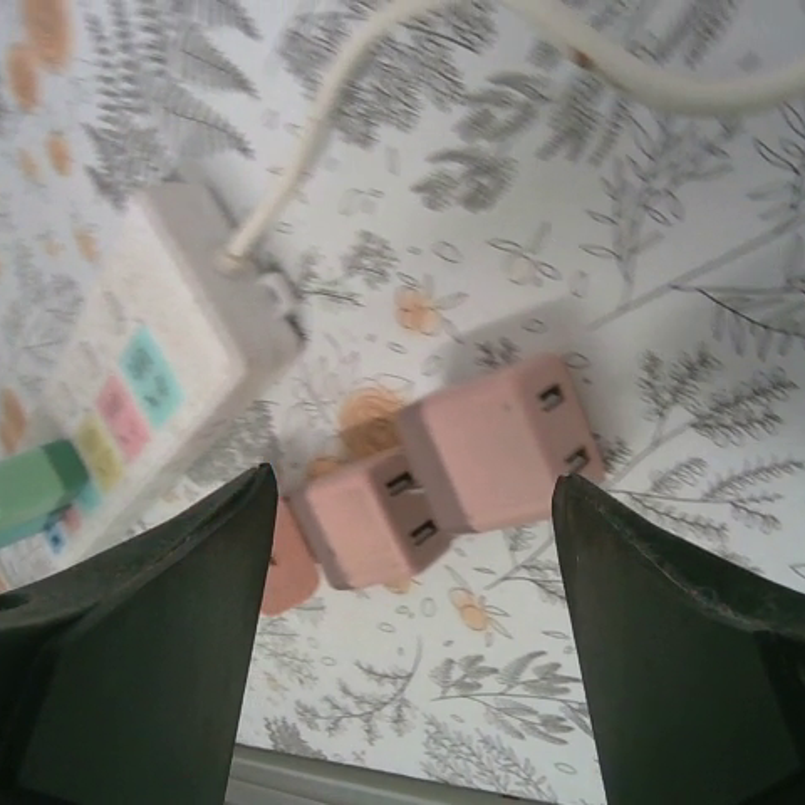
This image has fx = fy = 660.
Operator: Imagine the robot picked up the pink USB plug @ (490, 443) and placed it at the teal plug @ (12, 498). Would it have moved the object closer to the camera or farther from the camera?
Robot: farther
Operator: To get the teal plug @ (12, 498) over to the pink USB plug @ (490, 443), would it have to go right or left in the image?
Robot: right
